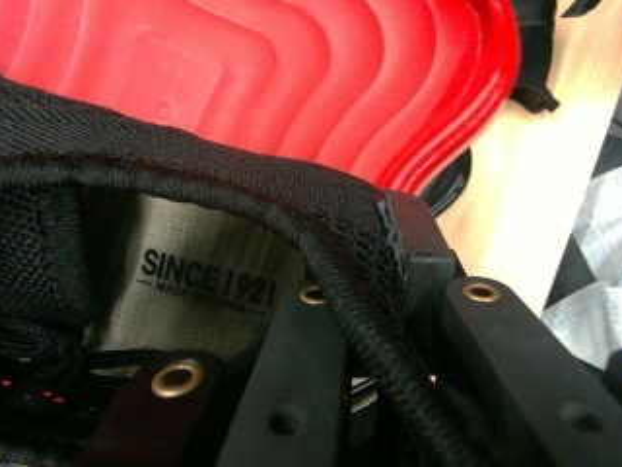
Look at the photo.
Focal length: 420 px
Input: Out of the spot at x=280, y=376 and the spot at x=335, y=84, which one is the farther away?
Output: the spot at x=335, y=84
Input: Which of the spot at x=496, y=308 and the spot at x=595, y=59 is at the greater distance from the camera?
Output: the spot at x=595, y=59
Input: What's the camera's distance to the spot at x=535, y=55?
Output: around 0.452 meters
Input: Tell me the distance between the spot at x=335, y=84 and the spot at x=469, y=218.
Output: around 0.339 meters
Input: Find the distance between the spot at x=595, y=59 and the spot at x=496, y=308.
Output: around 0.553 meters
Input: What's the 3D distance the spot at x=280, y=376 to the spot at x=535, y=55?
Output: around 0.516 meters
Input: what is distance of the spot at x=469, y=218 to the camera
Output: around 0.496 meters
